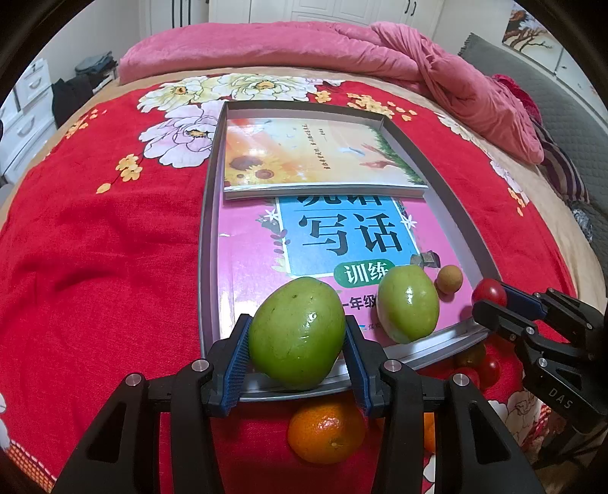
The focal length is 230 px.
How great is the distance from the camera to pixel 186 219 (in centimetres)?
16.6

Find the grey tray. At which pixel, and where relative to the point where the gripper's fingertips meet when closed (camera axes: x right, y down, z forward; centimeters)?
[207, 243], offset (-5.6, -4.5, 0.5)

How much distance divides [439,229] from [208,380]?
0.765 ft

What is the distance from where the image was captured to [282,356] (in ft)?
0.288

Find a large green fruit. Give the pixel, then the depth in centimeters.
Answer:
(296,334), 9.0 centimeters

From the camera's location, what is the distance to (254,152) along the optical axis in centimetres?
20.7

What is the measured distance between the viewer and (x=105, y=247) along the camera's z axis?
14.6 centimetres

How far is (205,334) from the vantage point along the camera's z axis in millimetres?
100

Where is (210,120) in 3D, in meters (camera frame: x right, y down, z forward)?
(-0.114, -0.179, 0.247)

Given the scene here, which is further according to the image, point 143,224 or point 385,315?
point 143,224

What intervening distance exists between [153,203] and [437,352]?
0.236m

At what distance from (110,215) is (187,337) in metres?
0.131

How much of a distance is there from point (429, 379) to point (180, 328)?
13.6 cm

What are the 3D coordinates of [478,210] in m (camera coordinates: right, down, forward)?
(0.230, -0.064, 0.233)

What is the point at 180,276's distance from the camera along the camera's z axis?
146 millimetres

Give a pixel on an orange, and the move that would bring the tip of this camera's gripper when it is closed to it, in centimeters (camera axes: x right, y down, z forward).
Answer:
(327, 433), offset (1.4, 5.0, -3.9)

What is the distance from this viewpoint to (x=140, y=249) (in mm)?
152

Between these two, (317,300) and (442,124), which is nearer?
(317,300)

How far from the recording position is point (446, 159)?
0.280m

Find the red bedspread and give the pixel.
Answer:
(95, 247)

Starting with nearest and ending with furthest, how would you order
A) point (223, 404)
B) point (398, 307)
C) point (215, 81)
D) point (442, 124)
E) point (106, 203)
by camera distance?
point (223, 404), point (398, 307), point (106, 203), point (215, 81), point (442, 124)
